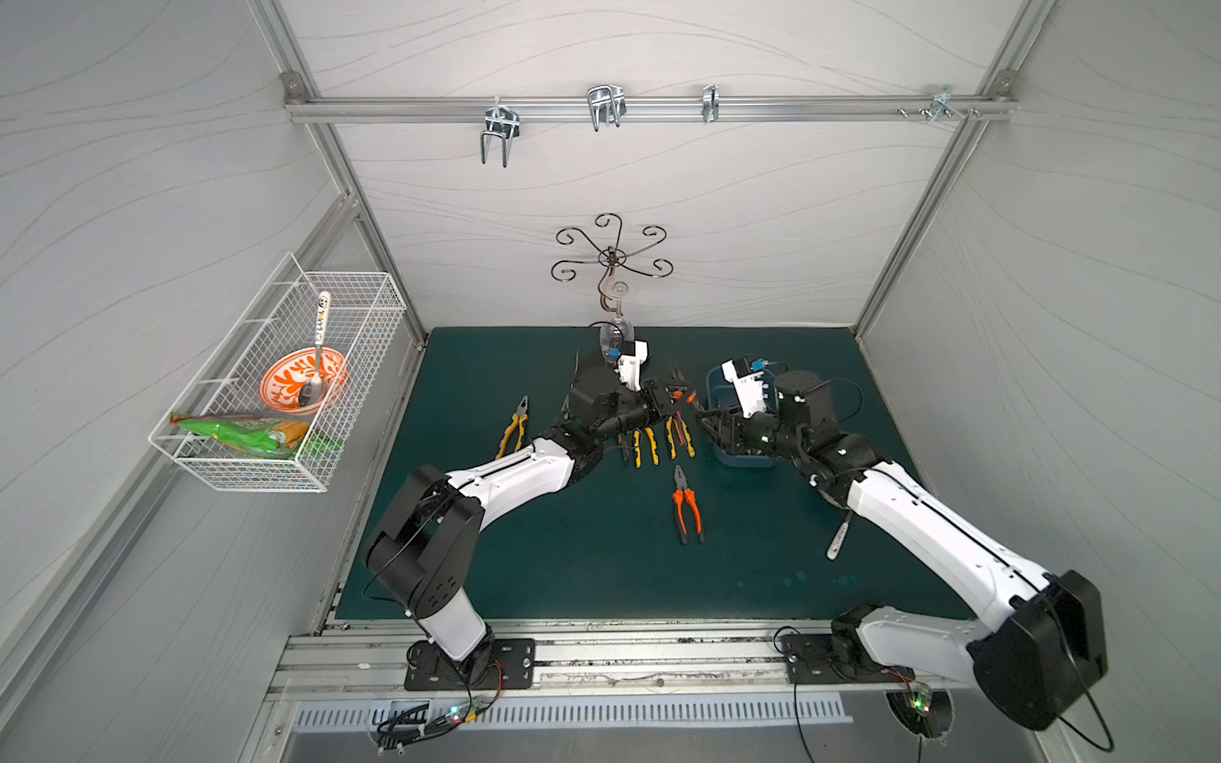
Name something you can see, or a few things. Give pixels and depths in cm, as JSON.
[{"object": "orange combination pliers", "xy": [682, 492], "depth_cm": 93.1}]
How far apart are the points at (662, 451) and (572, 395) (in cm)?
42.1
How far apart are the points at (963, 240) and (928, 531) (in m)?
0.711
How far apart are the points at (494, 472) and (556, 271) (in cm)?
47.9
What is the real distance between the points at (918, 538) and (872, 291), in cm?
85.5
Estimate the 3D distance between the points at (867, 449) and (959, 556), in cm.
15.2
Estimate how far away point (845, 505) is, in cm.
56.8
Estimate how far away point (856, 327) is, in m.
1.272
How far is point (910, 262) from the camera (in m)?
1.085
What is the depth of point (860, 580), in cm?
84.0
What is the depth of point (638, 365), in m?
0.763
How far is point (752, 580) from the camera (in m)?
0.838
